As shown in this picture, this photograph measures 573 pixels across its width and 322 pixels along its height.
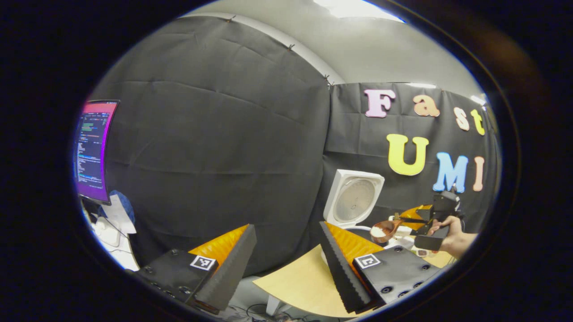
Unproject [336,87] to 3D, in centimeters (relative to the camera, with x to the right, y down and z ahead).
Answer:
(57.1, -97.1, 134.6)

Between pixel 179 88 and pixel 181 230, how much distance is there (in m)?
0.697

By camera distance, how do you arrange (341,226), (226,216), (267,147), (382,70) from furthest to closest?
(382,70) > (267,147) > (226,216) > (341,226)

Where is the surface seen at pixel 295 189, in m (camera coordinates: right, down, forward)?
(0.066, 0.219, 1.026)

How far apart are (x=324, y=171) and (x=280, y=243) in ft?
2.534

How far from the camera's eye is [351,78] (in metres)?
2.783

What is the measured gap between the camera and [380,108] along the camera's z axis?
0.992m

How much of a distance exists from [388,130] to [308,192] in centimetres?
89.4

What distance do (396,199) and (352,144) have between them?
25.04 inches

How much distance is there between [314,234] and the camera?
45.01 inches

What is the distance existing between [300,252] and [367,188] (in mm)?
1085

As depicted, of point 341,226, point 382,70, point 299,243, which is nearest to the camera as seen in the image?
point 341,226

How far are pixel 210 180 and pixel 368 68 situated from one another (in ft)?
11.712

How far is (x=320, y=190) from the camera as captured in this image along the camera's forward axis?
3.903ft

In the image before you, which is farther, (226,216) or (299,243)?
(299,243)

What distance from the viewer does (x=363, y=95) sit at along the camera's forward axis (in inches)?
44.01

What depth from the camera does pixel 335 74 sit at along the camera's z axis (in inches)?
109.84

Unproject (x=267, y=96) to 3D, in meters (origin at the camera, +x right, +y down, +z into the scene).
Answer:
(-0.116, -0.449, 0.758)

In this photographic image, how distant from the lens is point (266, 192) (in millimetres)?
831

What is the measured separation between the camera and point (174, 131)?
0.414 meters

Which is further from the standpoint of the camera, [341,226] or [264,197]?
[264,197]

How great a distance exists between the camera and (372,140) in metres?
1.004
